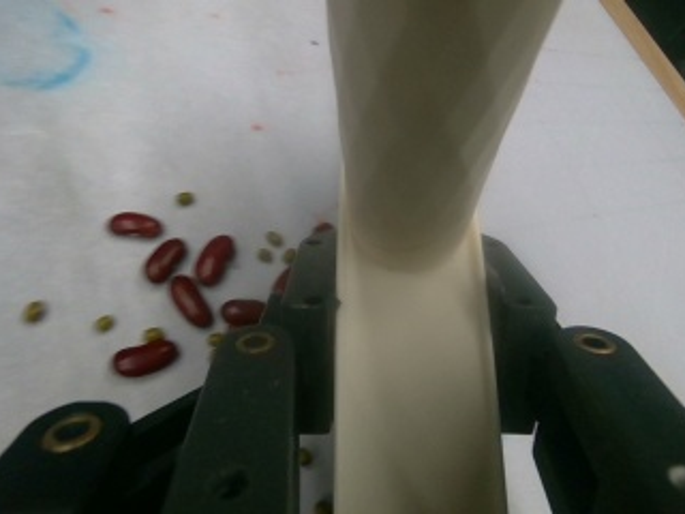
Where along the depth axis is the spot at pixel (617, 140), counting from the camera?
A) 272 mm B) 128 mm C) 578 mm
A)
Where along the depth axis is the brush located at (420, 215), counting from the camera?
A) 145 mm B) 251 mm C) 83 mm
C)
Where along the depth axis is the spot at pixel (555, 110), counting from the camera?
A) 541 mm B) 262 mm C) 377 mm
B)
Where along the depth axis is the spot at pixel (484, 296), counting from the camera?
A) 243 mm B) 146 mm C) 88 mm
C)
